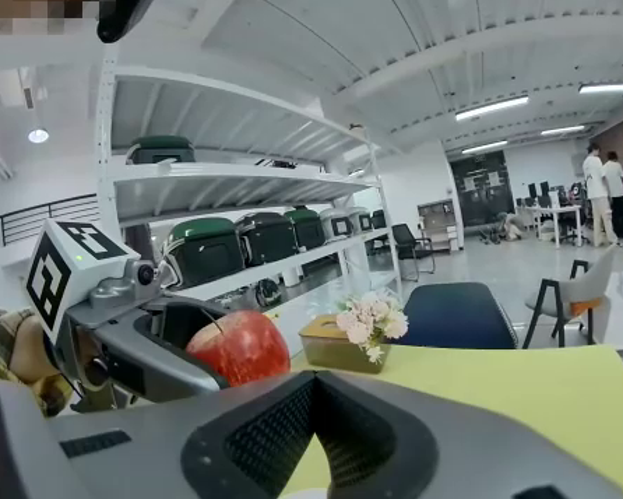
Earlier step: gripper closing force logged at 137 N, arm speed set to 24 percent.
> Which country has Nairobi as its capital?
Kenya
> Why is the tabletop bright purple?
The tabletop isn't purple; it is yellow.
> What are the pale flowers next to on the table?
The pale flowers are next to a small box with a wooden-looking lid.
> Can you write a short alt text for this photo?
A wrist-level view of gripper jaws over a table, with a fruit, flowers and a big white shelving unit in an open workspace.
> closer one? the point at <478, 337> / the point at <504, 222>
The point at <478, 337>.
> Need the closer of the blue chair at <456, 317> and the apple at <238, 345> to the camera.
The apple.
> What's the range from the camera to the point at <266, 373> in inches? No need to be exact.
Around 4 inches.
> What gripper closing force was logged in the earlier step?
137 N
